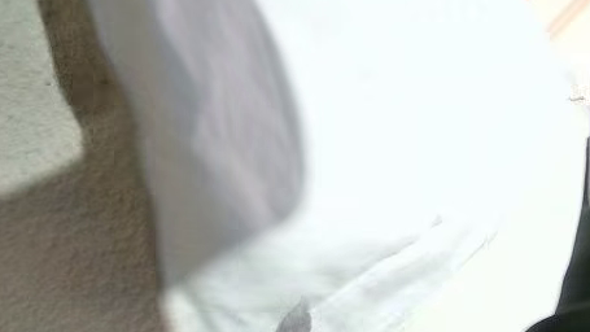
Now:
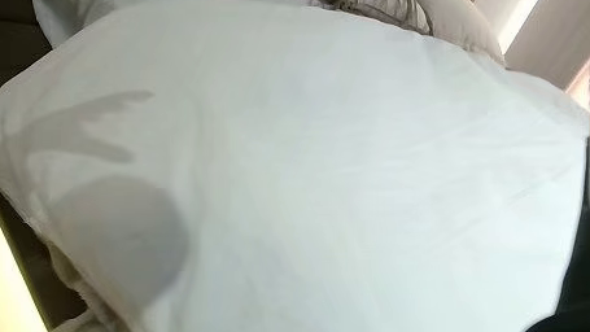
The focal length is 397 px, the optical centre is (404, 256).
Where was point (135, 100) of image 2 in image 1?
out of view
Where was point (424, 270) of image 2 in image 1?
[210, 24]
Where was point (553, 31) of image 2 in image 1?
out of view
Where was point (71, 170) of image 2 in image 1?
out of view
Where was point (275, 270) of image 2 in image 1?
out of view
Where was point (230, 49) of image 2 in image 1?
out of view
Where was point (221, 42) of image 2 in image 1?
out of view
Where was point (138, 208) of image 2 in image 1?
out of view
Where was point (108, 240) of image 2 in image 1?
out of view
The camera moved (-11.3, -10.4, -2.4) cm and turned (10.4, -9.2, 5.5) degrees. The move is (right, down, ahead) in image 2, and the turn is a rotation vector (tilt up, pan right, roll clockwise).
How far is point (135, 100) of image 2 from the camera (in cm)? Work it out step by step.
In image 1: out of view, so can't triangulate
Depth ≈ 41.2 cm
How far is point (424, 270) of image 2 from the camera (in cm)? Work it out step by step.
In image 1: (210, 24)
Lens distortion: small
With the camera's turn undone = (210, 24) rotated by (-10.4, 9.2, -5.5) degrees = (280, 137)
Parallax in x = 280 − 424 = -144 px
Pixels from centre = 280 − 404 = -124 px
Depth = (focal length × move right − pixels from centre × move ahead) ÷ parallax = (397 × (-11.3) − (-124) × (-2.4)) ÷ (-144) = (-4486.1 − 297.6) ÷ (-144) = -4783.7 ÷ (-144) = 33.2 cm
